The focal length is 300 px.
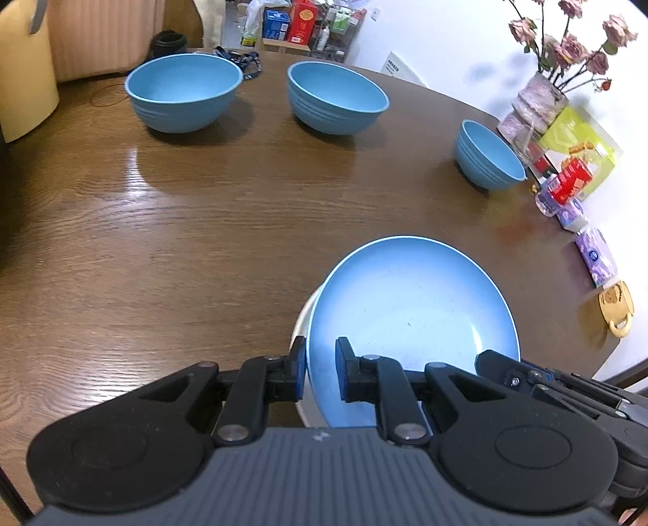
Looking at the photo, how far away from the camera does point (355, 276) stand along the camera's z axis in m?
0.181

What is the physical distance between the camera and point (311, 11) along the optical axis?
4.356 feet

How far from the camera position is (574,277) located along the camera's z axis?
1.620 feet

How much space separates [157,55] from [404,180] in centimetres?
47.2

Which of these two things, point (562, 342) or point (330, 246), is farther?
point (562, 342)

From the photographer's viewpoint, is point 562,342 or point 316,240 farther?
point 562,342

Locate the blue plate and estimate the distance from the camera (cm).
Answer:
(409, 320), 19.1 cm

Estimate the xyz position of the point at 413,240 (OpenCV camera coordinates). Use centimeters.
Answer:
(5.9, -2.0, 18.9)

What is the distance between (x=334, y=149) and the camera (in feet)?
1.323

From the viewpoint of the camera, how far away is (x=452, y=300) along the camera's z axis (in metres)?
0.196

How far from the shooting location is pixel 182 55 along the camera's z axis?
1.027 feet

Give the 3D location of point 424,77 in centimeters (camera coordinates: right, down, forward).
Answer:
(47.1, -89.7, 114.4)

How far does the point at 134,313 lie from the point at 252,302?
0.353 ft

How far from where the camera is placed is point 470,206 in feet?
1.469

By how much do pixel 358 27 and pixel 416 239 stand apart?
7.015ft

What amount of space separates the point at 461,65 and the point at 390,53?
559 mm

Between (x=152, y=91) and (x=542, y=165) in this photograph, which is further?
(x=542, y=165)

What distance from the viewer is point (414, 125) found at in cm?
52.9
